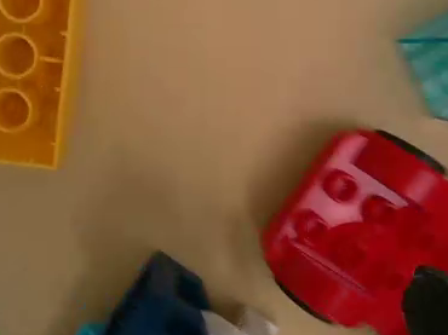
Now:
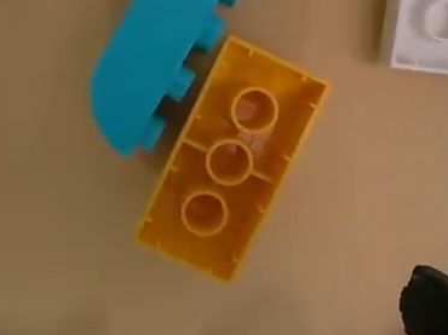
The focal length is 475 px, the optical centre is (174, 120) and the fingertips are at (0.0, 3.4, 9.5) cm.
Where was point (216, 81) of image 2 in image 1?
out of view
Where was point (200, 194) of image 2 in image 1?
out of view
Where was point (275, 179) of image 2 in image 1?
[61, 57]
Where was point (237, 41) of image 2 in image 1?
out of view
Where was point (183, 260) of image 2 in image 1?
[4, 159]
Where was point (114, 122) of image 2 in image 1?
out of view
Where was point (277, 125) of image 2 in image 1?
[49, 6]
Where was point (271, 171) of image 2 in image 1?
[56, 51]
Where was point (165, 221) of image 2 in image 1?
out of view
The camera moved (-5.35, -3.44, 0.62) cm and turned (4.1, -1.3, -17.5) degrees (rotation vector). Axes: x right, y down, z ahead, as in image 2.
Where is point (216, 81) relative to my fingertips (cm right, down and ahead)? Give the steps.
Same point in image 1: out of view, so can't triangulate
Depth ≈ 13.5 cm
Right of the camera = (x - centre x) · depth / focal length = (216 - 174) · 13.5 / 475 = 1.2 cm
Down from the camera = (y - centre y) · depth / focal length = (81 - 120) · 13.5 / 475 = -1.1 cm
Offset = (right, down, depth) - fingertips = (1.2, -1.1, 13.5) - (0.0, 3.4, 9.5) = (1.2, -4.5, 4.0) cm
Between the fingers? no
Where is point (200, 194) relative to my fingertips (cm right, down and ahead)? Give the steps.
Same point in image 1: out of view, so can't triangulate
Depth ≈ 13.7 cm
Right of the camera = (x - centre x) · depth / focal length = (200 - 174) · 13.7 / 475 = 0.7 cm
Down from the camera = (y - centre y) · depth / focal length = (194 - 120) · 13.7 / 475 = 2.1 cm
Offset = (right, down, depth) - fingertips = (0.7, 2.1, 13.7) - (0.0, 3.4, 9.5) = (0.7, -1.3, 4.2) cm
Between the fingers? no
